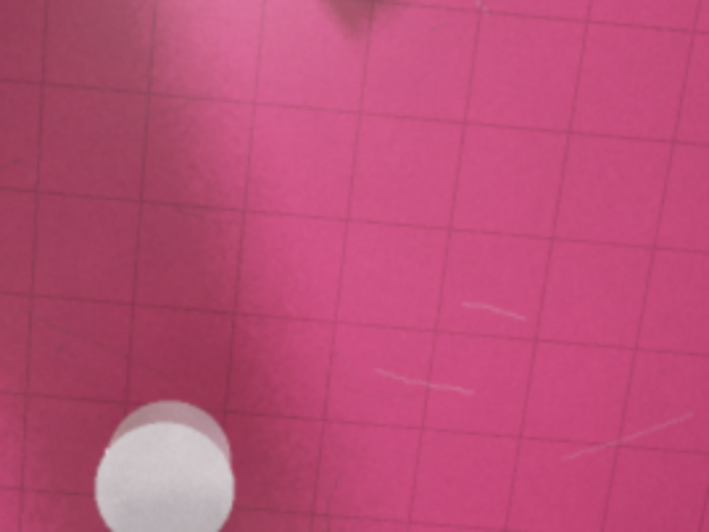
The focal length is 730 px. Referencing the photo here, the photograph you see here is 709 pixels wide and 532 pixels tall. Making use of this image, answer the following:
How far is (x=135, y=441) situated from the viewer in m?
0.16

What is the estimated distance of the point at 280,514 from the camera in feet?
0.64

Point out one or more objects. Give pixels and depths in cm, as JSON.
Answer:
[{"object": "cylinder", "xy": [167, 478], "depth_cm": 16.6}]

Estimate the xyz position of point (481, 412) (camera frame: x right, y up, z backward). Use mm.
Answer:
(32, -41, -205)

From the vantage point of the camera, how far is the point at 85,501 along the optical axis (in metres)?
0.18

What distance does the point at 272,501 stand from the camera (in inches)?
7.66

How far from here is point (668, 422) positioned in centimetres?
21.5

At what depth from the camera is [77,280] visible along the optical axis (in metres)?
0.18

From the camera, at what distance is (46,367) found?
7.10 inches

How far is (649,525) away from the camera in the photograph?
216mm
